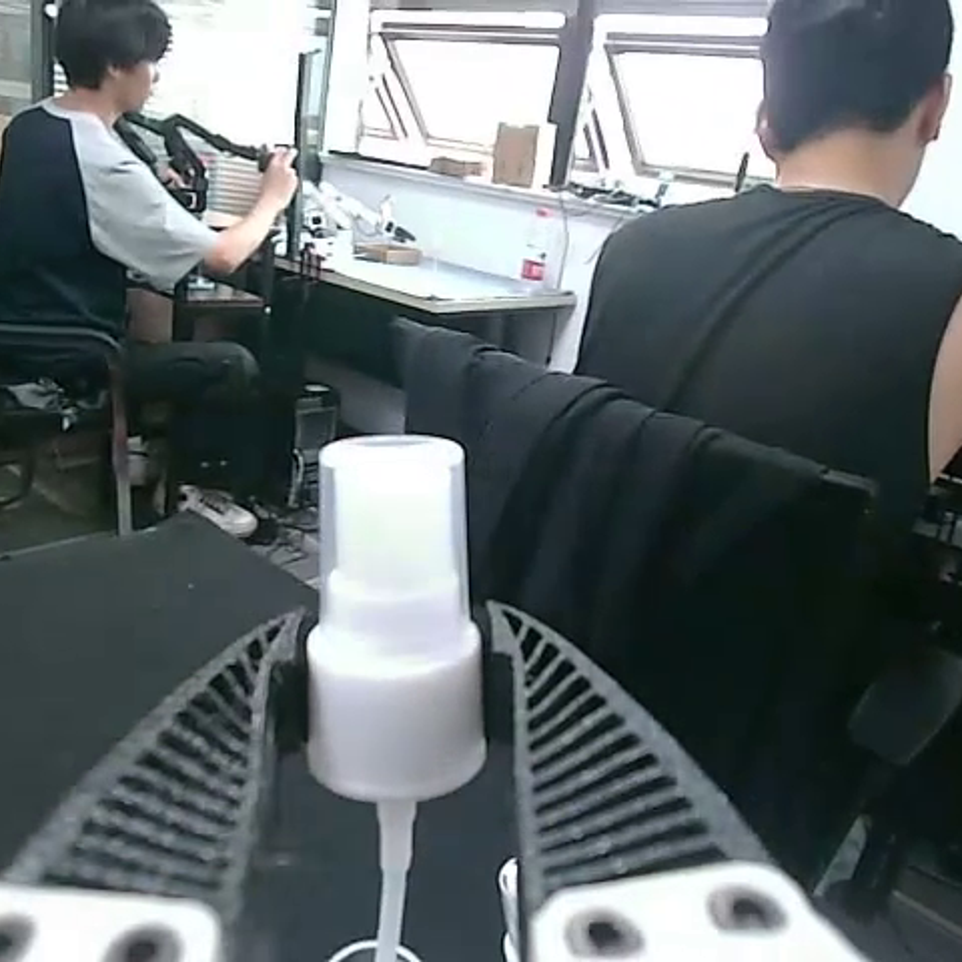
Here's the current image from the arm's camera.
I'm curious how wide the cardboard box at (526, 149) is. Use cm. 16 centimetres
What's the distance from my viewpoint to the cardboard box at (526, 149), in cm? 239 centimetres
